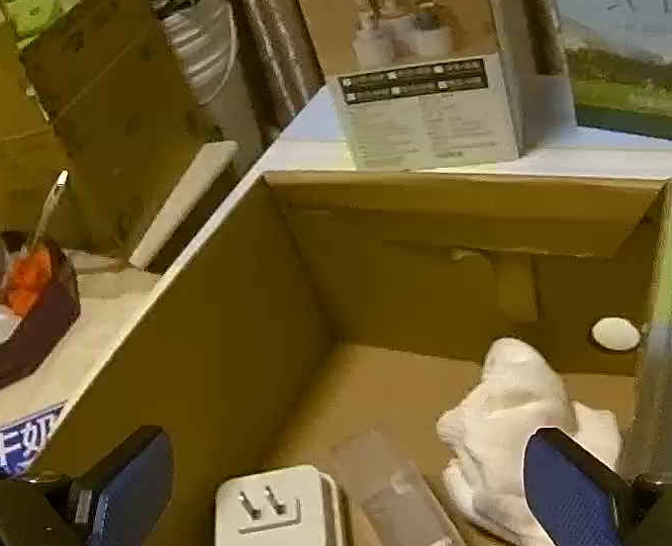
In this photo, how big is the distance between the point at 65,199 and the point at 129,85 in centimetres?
24.9

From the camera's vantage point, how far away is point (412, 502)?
0.317 metres

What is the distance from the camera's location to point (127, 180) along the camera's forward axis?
49.72 inches

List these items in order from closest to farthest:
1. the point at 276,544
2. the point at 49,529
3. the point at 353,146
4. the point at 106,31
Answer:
the point at 49,529 → the point at 276,544 → the point at 353,146 → the point at 106,31

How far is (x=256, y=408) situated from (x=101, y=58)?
3.179 feet

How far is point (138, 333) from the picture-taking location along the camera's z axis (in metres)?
0.331

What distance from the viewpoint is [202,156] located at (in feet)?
4.801

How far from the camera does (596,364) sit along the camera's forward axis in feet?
1.253

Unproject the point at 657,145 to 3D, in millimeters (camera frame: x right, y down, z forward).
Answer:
(239, -95, 524)

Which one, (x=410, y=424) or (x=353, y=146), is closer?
(x=410, y=424)

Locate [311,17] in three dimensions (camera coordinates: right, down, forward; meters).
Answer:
(-0.018, -0.182, 0.520)

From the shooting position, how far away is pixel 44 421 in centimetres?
76.6

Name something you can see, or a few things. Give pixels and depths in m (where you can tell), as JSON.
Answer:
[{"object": "white product box", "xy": [410, 29], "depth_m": 0.506}, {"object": "crumpled white cloth", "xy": [515, 425]}, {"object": "clear plastic case", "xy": [417, 537]}, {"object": "open cardboard box", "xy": [188, 308], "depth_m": 0.358}, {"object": "white plug adapter", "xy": [276, 530], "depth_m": 0.345}]

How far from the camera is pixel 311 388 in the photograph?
447 mm

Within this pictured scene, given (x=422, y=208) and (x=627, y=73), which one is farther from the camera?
(x=627, y=73)

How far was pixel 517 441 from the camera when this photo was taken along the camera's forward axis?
323 millimetres

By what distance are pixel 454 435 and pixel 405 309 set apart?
97 millimetres

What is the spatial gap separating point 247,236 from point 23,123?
2.779 feet
